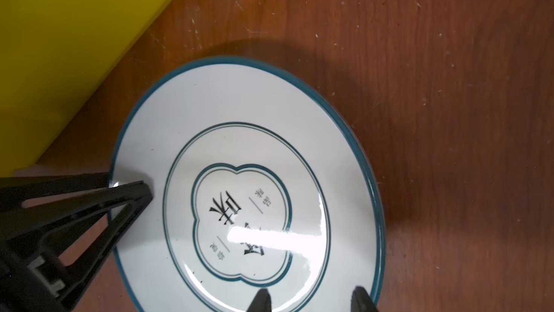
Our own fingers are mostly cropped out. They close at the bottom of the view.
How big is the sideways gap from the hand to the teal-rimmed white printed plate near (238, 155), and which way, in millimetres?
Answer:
left: 46
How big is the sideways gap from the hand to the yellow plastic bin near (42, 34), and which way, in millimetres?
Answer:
left: 162
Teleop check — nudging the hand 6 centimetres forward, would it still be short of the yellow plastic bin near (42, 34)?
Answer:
yes
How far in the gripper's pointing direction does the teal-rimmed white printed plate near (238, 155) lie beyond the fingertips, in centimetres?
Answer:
8.9
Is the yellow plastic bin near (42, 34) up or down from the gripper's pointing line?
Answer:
up
